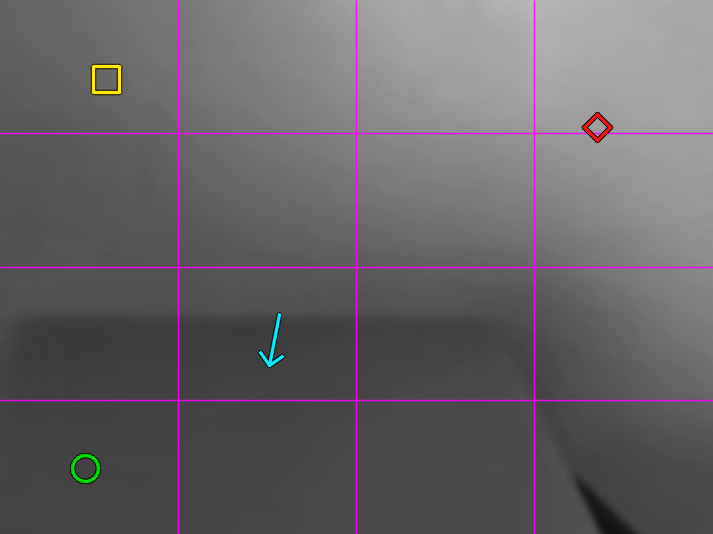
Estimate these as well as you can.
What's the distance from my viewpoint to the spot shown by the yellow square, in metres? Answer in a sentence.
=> The scene depth at the spot shown by the yellow square is 0.097 m.
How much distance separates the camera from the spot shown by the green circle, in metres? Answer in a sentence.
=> In this image, the depth of the spot shown by the green circle is roughly 0.088 m.
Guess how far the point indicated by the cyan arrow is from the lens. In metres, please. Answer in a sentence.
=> The scene depth at the point indicated by the cyan arrow is 0.102 m.
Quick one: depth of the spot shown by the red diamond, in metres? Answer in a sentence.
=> The picture puts the spot shown by the red diamond at a depth of 0.105 m.
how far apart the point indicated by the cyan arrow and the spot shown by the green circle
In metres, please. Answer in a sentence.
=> The distance from the point indicated by the cyan arrow to the spot shown by the green circle is 0.021 m.
